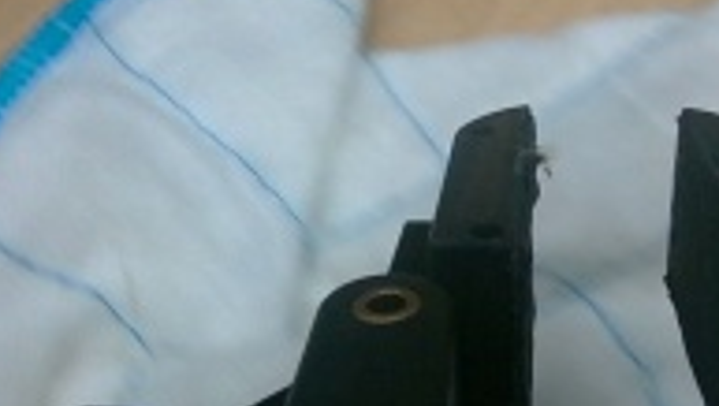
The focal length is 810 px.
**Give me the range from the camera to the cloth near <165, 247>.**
18.8cm.

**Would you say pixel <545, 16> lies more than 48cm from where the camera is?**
No.

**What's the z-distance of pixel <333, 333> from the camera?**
7.1cm.

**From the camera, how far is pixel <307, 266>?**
18.6cm.

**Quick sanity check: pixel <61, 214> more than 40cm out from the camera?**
No.

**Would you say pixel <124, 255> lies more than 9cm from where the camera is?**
Yes.

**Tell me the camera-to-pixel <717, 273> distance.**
8.0cm.

